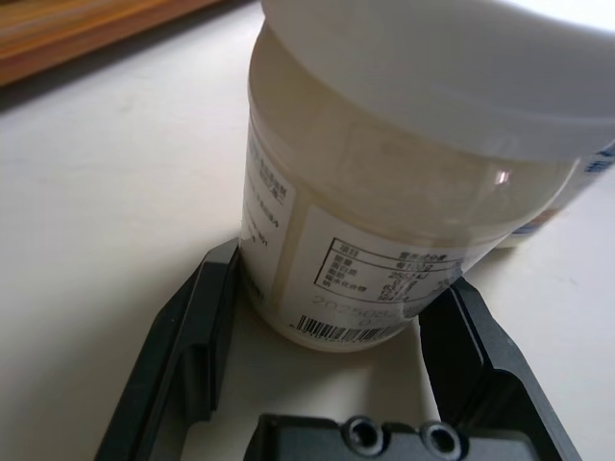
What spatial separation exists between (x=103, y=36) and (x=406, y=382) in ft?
0.602

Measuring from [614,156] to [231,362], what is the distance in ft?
0.348

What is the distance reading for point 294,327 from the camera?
3.32 inches

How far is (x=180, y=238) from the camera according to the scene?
0.368 feet

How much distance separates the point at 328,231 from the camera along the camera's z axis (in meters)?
0.061

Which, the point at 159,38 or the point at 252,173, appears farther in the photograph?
the point at 159,38

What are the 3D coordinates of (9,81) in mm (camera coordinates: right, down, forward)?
(-111, -57, 140)

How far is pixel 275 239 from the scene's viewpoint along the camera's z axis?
0.068 metres

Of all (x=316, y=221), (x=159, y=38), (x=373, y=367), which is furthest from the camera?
(x=159, y=38)

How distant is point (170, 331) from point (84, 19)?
6.07 inches

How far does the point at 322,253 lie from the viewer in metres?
0.064

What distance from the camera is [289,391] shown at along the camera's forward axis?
91mm

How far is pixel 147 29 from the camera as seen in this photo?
18.9 cm

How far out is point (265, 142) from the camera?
0.060 m

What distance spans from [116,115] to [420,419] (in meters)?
0.148

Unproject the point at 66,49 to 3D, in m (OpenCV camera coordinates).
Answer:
(-0.098, -0.075, 0.153)

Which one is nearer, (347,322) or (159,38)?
(347,322)

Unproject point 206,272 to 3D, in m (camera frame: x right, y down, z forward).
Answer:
(-0.021, 0.008, 0.080)

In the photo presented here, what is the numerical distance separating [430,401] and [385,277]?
1.86 inches

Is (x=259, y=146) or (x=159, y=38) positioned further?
(x=159, y=38)

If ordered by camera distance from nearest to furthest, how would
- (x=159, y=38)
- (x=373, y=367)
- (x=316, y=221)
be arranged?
(x=316, y=221), (x=373, y=367), (x=159, y=38)

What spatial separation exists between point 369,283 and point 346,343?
2.8 centimetres

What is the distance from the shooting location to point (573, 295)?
0.404ft
